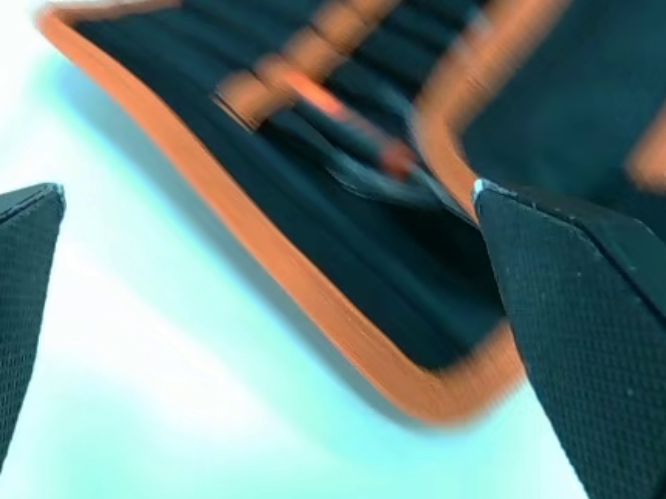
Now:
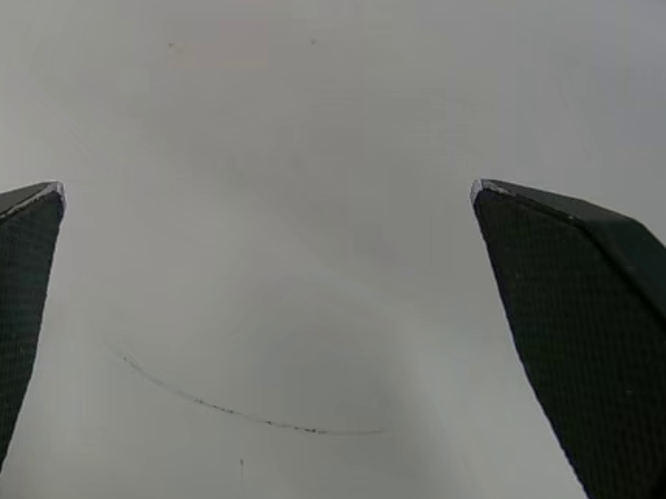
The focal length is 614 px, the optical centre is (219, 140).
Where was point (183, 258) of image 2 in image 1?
out of view
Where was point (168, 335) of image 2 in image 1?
out of view
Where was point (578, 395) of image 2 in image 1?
on the gripper
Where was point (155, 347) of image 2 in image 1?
out of view
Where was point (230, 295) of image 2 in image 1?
out of view
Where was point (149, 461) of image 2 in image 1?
out of view
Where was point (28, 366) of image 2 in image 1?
on the gripper
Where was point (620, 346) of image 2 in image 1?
on the gripper
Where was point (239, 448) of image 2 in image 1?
out of view
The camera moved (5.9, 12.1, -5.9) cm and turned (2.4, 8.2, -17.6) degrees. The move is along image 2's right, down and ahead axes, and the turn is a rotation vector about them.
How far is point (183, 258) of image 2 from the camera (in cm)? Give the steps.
In image 1: out of view, so can't triangulate
Depth by eye ≈ 14.0 cm
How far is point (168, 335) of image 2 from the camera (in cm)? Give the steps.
In image 1: out of view, so can't triangulate
Depth by eye ≈ 12.9 cm
